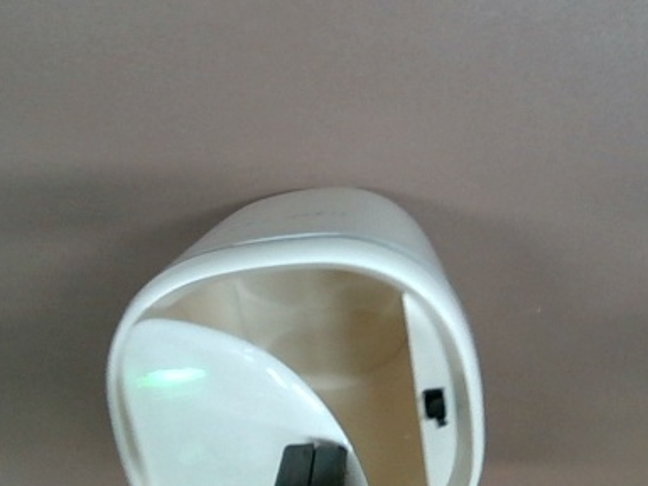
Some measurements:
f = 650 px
Find which of the point at (x=118, y=383) and the brown table at (x=355, y=21) lies farther from the camera. -> the brown table at (x=355, y=21)
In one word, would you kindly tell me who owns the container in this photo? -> Unknown
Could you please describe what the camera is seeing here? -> A white, rounded container with an open top sits against a plain brownish surface, and its inside looks beige. A glossy white curved panel covers part of the opening and shows a greenish reflection. Dark gripper tips are visible at the bottom edge of the photo.
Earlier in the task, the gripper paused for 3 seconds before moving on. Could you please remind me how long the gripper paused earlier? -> The gripper paused for 3 seconds.
Give the depth of the trash can at (x=444, y=341) relative to the camera. Measure in cm. -> 21.0 centimeters
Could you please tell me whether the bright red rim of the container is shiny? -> The rim is white, not red.
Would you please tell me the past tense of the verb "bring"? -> It is "brought".
What depth does the camera see the point at (x=346, y=252) at in cm? -> 20.8 centimeters
